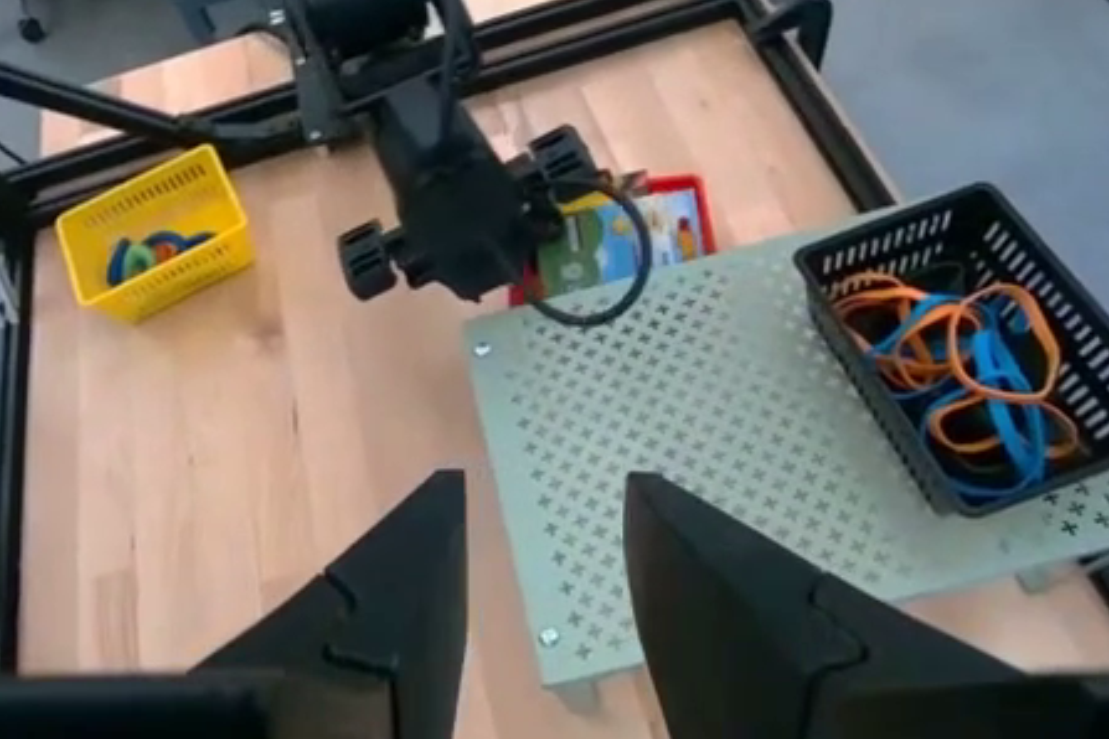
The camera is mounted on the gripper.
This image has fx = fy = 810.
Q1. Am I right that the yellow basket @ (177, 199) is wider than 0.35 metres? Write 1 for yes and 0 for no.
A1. 0

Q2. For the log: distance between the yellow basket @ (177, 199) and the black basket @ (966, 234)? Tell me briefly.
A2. I'd say 0.628 metres.

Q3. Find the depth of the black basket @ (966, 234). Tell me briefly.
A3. Roughly 0.435 metres from the viewpoint.

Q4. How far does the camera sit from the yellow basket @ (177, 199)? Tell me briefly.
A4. 0.740 metres or so.

